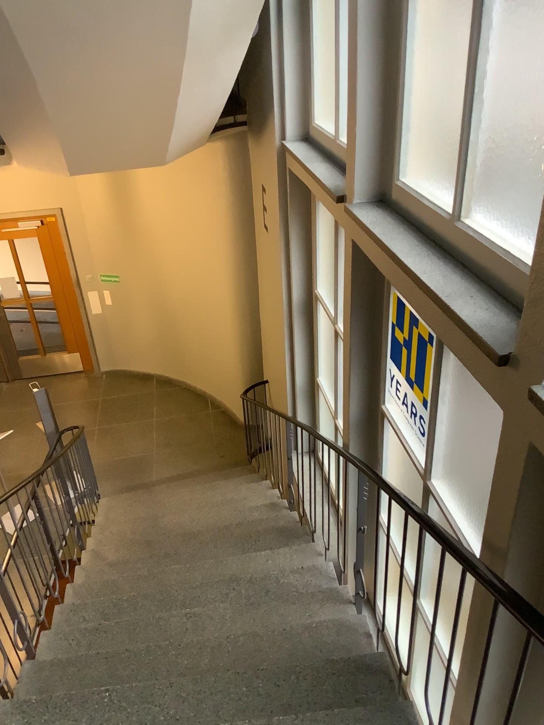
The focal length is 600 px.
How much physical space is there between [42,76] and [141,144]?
1258 millimetres

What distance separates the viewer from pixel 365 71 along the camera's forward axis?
2.64 metres

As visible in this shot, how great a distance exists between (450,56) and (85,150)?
2721mm

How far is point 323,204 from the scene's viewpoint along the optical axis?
11.2 feet

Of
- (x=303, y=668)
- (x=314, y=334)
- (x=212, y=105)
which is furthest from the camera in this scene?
(x=314, y=334)

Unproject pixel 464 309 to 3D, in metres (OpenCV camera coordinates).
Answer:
(0.60, -0.14, 1.86)

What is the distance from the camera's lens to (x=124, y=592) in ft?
11.5

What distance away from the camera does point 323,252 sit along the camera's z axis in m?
4.61

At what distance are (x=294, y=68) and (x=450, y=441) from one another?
2848 mm

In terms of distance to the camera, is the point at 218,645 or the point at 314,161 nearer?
the point at 218,645

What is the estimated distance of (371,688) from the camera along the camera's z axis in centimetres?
237

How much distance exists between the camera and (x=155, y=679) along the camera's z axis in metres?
2.53

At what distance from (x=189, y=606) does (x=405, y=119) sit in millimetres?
2699

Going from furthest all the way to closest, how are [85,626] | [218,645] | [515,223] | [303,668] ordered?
1. [85,626]
2. [218,645]
3. [303,668]
4. [515,223]

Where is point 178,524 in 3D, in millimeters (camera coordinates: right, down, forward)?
(-713, 1310, 4645)

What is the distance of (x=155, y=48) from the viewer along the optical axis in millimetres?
2910

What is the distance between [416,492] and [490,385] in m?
1.49

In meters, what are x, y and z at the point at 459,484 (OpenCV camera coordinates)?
(0.82, 0.57, 2.62)

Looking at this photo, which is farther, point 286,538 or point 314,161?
point 286,538

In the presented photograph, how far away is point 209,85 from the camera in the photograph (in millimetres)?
3602

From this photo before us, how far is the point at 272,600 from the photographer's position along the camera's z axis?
3215 mm

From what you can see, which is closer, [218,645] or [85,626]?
[218,645]

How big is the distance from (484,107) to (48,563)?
10.2 feet
